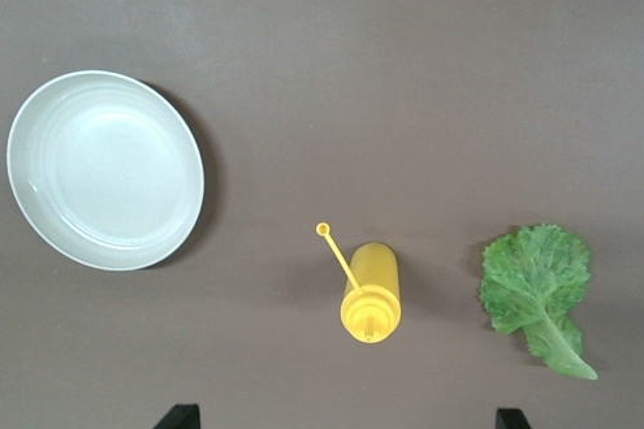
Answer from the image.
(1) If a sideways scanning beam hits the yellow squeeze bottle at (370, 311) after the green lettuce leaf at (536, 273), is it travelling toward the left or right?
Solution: Left.
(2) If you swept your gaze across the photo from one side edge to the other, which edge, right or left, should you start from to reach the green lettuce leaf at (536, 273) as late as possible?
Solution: Left.
